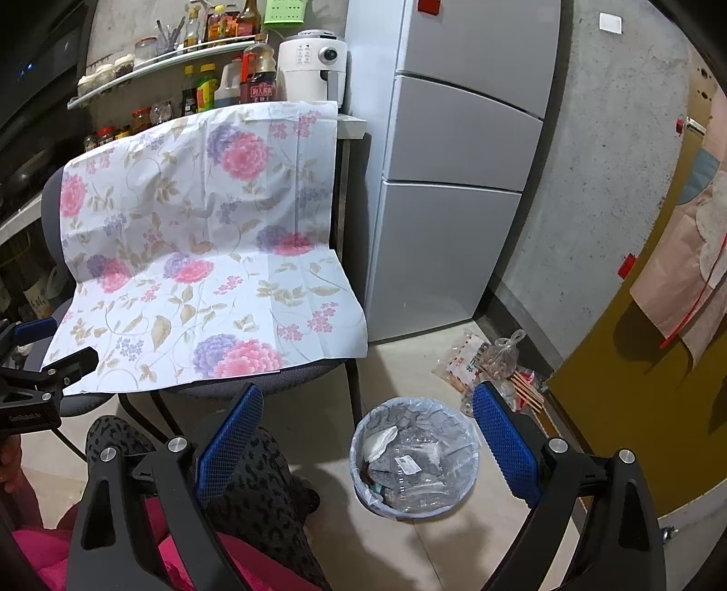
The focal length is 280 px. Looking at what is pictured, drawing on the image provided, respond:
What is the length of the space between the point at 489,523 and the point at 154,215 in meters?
1.199

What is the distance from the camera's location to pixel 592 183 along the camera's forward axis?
22.32 inches

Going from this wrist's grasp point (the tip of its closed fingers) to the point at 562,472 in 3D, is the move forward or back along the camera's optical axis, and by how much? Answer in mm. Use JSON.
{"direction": "back", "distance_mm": 75}

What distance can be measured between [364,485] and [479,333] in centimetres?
86.3

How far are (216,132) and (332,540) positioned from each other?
1.015m

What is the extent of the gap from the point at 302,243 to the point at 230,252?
182 mm

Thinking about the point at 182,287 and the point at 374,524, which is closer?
the point at 182,287

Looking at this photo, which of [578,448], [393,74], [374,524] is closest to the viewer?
[393,74]

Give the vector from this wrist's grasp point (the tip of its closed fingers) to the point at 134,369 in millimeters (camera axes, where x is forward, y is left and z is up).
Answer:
(211, 390, -64)

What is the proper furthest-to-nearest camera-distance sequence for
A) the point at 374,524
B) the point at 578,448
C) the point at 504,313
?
the point at 504,313 → the point at 578,448 → the point at 374,524

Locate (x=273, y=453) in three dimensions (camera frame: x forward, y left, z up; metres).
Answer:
(0.361, 0.139, -0.215)

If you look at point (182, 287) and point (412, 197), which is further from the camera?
point (412, 197)

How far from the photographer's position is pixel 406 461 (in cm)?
55.5

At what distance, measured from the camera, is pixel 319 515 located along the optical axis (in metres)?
0.586

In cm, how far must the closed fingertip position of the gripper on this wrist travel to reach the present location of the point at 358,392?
38.8

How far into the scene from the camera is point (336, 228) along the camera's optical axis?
0.822 meters

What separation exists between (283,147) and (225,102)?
17.13 inches

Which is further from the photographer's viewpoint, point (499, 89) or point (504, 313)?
point (504, 313)

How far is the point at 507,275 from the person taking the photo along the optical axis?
1.024m

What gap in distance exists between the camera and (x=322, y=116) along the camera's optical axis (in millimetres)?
507

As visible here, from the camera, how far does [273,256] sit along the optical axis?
0.621 m

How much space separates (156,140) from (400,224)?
64.7cm

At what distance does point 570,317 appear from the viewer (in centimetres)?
76.0

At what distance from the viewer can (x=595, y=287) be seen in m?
0.648

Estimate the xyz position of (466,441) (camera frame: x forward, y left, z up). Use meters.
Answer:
(0.533, -0.217, -0.285)

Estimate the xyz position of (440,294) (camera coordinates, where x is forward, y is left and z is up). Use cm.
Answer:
(96.4, -26.2, 5.3)

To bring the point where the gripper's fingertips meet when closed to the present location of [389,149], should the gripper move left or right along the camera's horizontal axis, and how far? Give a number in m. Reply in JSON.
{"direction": "right", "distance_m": 0.050}
